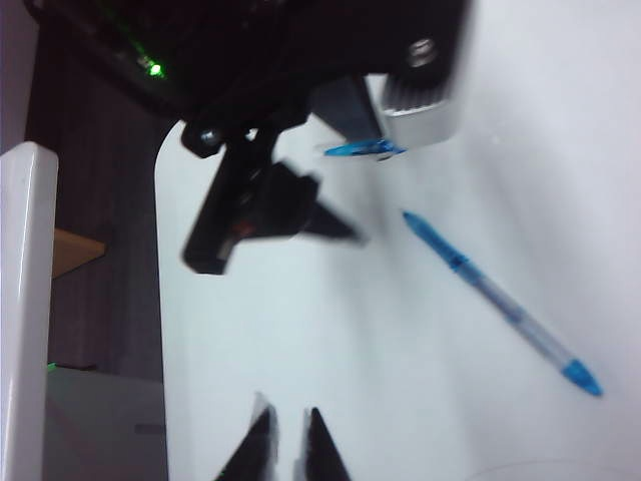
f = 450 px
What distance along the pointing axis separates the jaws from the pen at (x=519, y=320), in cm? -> 12.0
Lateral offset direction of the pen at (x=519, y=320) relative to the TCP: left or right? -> right
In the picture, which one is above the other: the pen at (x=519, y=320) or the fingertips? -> the pen at (x=519, y=320)
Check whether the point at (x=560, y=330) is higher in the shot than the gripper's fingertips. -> yes
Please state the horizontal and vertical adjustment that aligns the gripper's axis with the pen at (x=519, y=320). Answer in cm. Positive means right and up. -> [10.6, -7.8]
